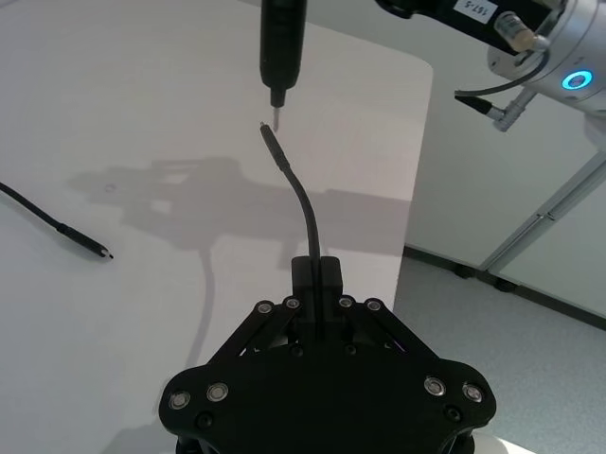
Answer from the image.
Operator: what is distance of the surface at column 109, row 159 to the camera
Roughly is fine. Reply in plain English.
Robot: Measured from the camera, the surface at column 109, row 159 is 0.31 m away.
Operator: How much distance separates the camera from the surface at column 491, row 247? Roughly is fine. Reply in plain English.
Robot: The surface at column 491, row 247 appears at a camera distance of 1.07 m.
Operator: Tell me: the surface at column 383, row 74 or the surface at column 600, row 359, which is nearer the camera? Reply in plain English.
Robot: Between the surface at column 600, row 359 and the surface at column 383, row 74, the nearer to the camera turns out to be the surface at column 383, row 74.
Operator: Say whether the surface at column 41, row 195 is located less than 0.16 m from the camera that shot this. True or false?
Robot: False
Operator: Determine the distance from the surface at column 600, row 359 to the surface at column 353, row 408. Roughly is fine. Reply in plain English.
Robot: The direct distance between the surface at column 600, row 359 and the surface at column 353, row 408 works out to 1.46 m.
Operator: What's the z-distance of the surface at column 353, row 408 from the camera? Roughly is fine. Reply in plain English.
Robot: The camera depth at the surface at column 353, row 408 is 0.10 m.
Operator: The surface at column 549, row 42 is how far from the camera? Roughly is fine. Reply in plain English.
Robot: The distance from the camera to the surface at column 549, row 42 is 0.19 m.
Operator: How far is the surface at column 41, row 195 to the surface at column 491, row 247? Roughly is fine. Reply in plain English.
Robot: Going straight from the surface at column 41, row 195 to the surface at column 491, row 247 covers 1.09 m.
